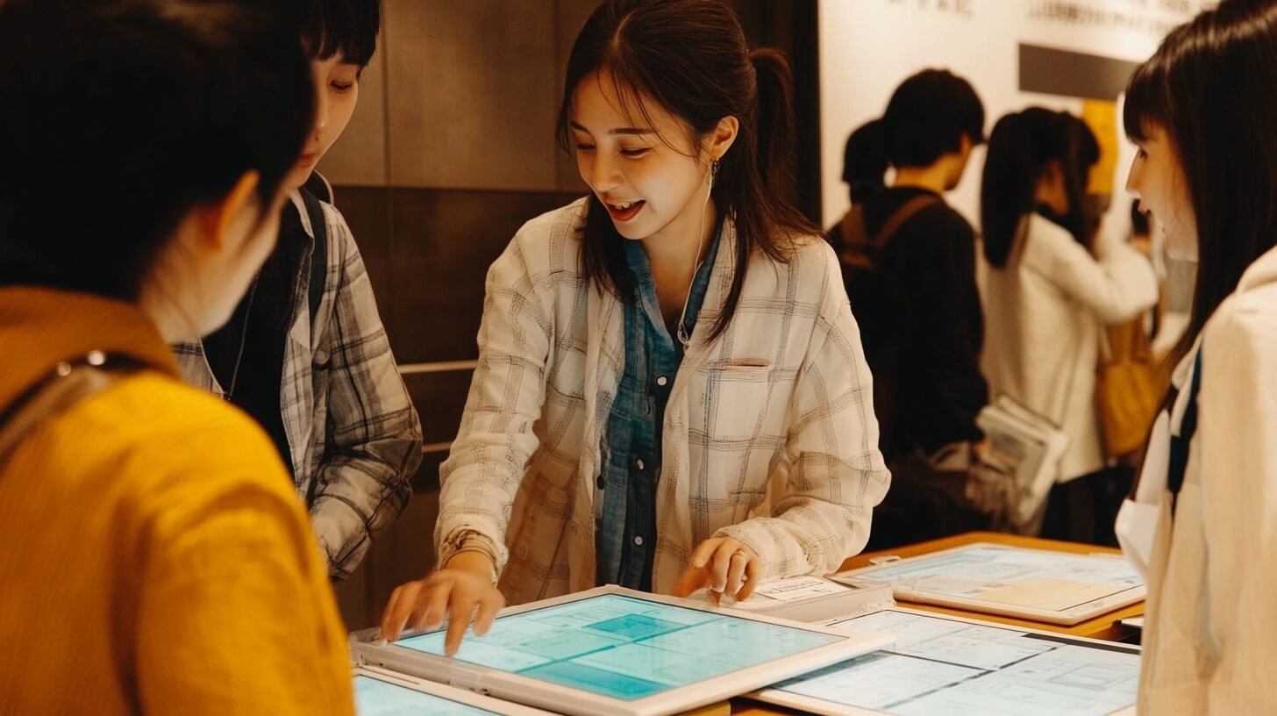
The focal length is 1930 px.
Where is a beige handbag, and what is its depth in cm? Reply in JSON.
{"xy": [1128, 388], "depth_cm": 365.3}
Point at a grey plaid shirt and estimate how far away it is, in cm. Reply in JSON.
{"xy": [711, 422], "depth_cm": 217.7}
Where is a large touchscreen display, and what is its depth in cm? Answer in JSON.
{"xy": [624, 645], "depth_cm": 186.2}
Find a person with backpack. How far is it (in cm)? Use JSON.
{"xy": [918, 304], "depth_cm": 315.8}
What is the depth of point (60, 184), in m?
1.389
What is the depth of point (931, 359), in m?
3.198
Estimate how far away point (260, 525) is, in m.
1.368
